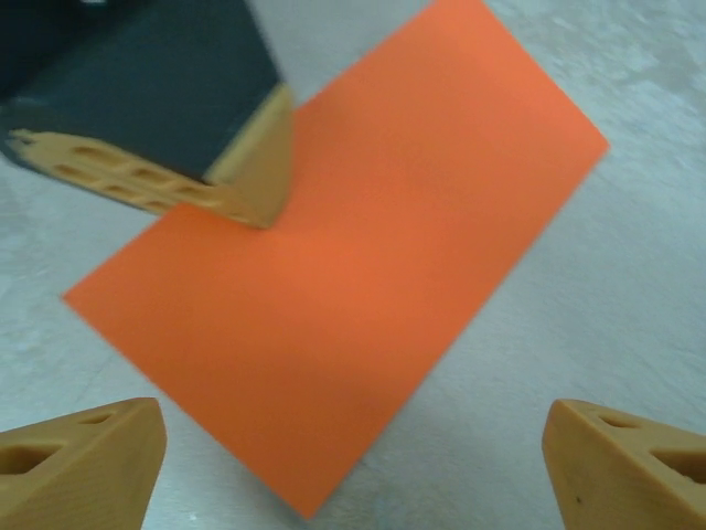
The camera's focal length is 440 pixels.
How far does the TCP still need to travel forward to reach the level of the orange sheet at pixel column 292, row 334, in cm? About 3.9 cm, forward only.
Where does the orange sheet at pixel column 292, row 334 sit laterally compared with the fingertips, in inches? It comes to 0.7 in to the left.
